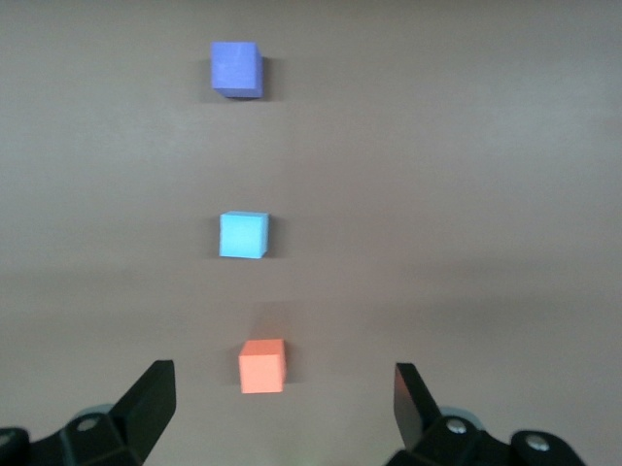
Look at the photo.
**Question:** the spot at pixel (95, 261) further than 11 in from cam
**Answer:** yes

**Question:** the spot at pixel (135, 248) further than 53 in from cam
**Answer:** no

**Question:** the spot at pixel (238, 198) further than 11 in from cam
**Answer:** yes

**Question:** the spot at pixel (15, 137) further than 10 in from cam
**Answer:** yes

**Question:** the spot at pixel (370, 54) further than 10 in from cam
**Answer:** yes

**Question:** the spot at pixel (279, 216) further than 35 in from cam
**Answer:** no

